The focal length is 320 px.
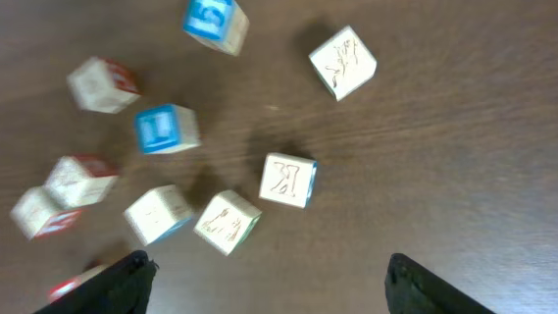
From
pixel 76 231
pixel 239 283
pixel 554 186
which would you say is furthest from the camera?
pixel 76 231

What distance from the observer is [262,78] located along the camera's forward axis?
0.786 ft

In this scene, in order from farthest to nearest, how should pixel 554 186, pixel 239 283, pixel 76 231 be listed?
pixel 76 231
pixel 239 283
pixel 554 186

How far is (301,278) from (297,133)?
0.106 metres

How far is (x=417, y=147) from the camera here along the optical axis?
0.218m

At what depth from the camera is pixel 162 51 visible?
0.843 feet

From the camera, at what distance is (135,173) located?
0.865 feet

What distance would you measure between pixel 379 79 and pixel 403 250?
11.9 centimetres

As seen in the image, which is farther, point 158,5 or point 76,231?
point 76,231

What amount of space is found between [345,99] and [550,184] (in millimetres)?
137

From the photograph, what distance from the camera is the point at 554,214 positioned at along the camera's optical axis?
0.203 m

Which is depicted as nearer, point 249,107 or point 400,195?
point 400,195

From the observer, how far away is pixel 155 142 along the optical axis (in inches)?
8.82

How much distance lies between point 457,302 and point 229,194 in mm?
177

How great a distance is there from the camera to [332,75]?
19.8cm

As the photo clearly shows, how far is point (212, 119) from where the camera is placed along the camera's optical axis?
0.815 ft

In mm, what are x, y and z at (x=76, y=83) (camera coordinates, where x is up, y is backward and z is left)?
(57, -238, 157)

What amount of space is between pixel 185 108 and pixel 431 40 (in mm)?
180

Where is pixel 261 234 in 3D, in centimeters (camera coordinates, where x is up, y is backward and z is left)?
(-5.8, -24.2, 1.4)

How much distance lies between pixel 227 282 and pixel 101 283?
191mm

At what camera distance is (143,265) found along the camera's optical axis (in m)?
0.089

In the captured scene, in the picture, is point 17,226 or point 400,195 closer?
point 400,195

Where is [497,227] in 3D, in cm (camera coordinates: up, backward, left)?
(-4.5, -20.9, -14.1)
